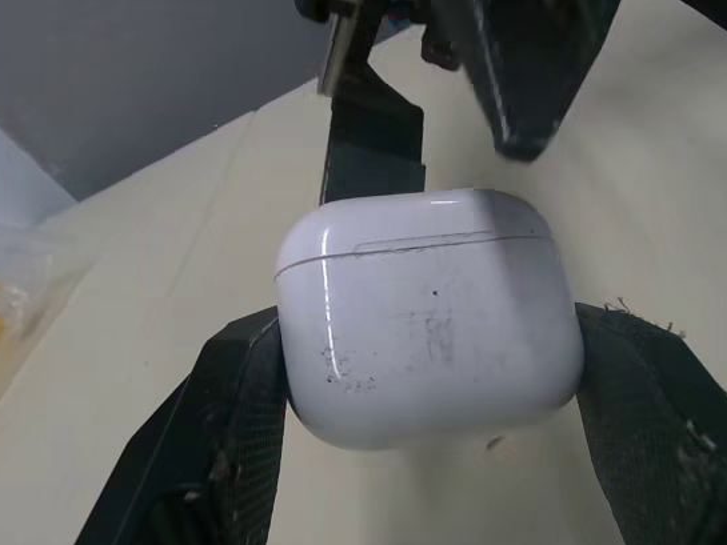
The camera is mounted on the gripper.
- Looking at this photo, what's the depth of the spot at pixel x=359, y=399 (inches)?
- 3.2 inches.
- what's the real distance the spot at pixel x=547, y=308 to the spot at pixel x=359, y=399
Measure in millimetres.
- 34 millimetres.
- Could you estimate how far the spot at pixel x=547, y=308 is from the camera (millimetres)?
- 84 millimetres.
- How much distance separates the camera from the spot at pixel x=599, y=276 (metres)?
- 0.190 metres.
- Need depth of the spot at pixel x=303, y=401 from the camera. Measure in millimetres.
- 84 millimetres.
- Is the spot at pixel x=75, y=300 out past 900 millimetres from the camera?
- No.
